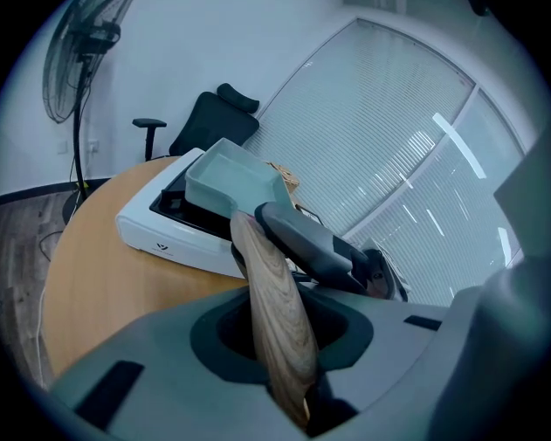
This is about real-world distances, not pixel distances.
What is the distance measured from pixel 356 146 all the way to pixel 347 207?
1.140 ft

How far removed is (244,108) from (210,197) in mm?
968

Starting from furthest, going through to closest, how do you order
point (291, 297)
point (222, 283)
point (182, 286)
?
point (222, 283) > point (182, 286) > point (291, 297)

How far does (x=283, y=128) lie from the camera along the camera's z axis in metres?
0.783

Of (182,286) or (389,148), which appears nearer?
(182,286)

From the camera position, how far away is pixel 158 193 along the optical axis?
5.21 inches

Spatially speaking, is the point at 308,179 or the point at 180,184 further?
the point at 308,179

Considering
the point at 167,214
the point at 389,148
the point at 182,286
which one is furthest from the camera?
the point at 389,148

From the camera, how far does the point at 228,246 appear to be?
0.515 ft

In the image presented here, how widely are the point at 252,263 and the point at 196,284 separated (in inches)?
5.47

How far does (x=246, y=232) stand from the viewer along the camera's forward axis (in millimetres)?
96

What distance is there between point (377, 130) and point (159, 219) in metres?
0.928

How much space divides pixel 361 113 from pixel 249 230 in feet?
2.969

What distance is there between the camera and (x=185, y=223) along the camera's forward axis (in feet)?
0.442

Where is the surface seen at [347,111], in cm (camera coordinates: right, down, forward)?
(41.8, -63.0, 57.3)

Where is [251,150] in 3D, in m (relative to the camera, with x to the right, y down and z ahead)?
(-0.188, -0.539, 0.936)

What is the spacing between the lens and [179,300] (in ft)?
0.431

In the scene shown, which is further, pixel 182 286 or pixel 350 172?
pixel 350 172

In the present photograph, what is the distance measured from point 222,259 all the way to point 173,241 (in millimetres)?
62

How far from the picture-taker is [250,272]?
80 millimetres

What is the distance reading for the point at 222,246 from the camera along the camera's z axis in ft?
0.499

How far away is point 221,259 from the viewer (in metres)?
0.157

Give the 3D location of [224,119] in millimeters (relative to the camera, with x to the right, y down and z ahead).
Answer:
(-340, -682, 725)
